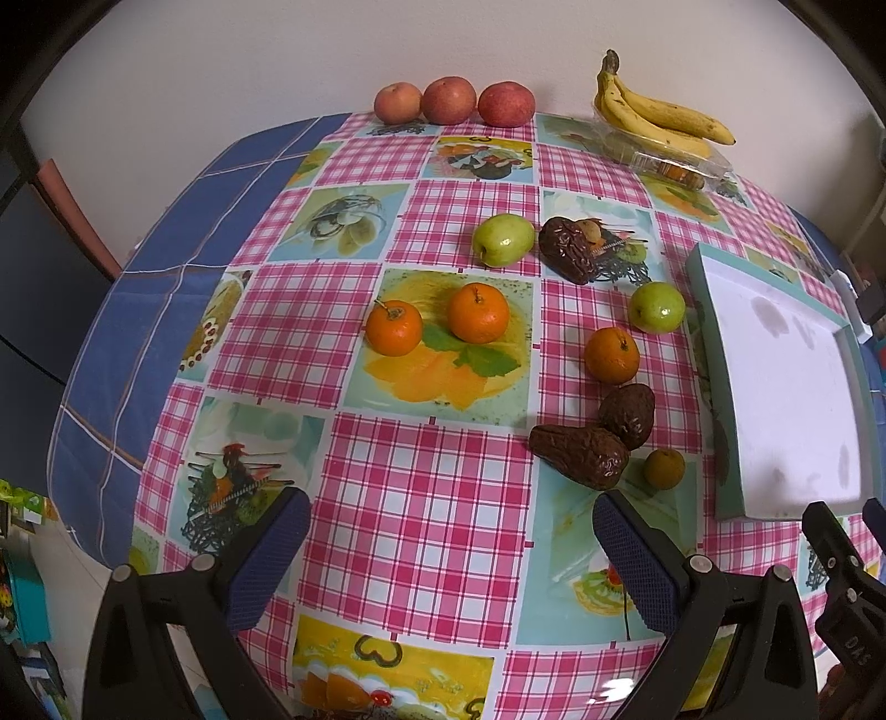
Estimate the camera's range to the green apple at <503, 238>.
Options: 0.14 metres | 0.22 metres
0.22 metres
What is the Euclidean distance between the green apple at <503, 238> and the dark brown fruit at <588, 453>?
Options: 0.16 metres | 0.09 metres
0.16 metres
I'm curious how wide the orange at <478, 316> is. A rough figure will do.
0.04 metres
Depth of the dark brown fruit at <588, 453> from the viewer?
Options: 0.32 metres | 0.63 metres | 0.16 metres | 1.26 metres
0.16 metres
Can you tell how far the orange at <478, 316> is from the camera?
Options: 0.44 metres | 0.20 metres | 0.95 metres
0.20 metres
